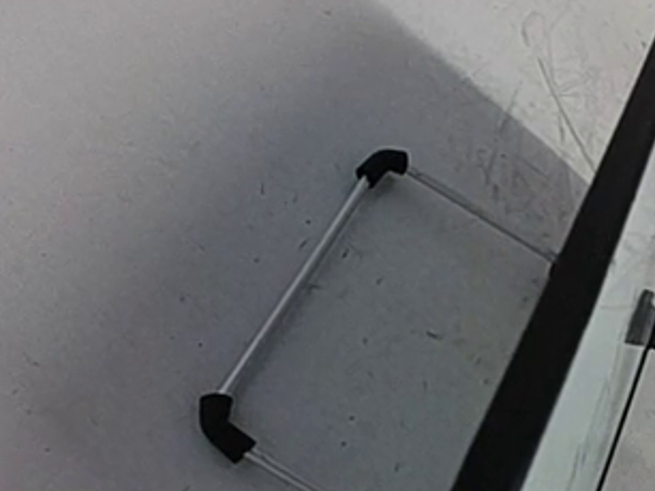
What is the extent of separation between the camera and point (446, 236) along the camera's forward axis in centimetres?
33.1

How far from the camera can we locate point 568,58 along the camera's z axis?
44.0 centimetres

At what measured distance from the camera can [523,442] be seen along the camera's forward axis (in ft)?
0.216

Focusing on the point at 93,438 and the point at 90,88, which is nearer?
the point at 93,438

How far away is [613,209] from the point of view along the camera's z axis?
84 mm

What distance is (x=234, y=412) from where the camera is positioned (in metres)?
0.259

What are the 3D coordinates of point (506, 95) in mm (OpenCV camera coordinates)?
(99, -86, 397)

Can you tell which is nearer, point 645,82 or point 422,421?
point 645,82

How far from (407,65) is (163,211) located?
0.531 ft

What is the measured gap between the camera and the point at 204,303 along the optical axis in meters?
0.275

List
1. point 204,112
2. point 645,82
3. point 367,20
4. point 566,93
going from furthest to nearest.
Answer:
point 566,93 → point 367,20 → point 204,112 → point 645,82

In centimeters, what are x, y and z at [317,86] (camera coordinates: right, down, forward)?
(-0.6, -7.7, 34.9)

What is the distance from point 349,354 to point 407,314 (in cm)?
3.4

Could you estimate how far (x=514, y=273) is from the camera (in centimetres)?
33.6

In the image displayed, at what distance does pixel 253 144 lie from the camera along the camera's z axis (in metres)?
0.320

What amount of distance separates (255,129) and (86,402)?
0.467ft

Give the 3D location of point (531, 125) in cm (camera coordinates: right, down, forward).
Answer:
(11.3, -6.8, 39.3)

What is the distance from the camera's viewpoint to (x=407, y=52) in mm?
384

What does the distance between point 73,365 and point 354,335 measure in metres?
0.111

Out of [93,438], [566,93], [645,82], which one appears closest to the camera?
[645,82]

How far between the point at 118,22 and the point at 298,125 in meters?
0.100

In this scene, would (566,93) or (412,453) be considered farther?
(566,93)

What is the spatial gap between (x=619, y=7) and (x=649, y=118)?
471mm
